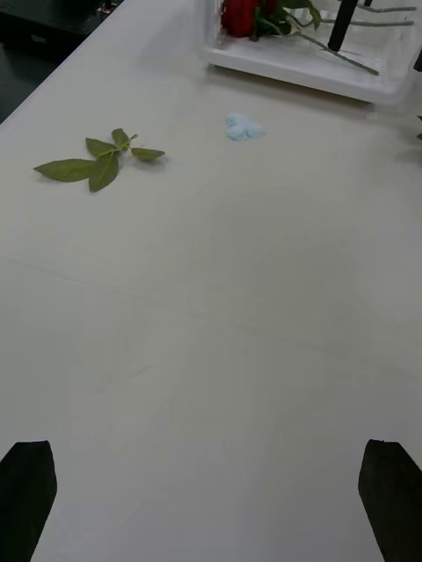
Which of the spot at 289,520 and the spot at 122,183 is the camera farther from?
spot at 122,183

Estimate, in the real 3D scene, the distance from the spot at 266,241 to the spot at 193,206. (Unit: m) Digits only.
0.102

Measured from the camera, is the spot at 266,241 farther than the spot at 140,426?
yes

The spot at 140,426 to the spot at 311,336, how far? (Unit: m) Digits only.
0.190

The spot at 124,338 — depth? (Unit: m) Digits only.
0.338

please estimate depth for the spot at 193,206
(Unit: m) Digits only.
0.435

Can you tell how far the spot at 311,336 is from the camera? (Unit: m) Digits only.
0.358

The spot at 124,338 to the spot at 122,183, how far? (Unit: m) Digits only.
0.213

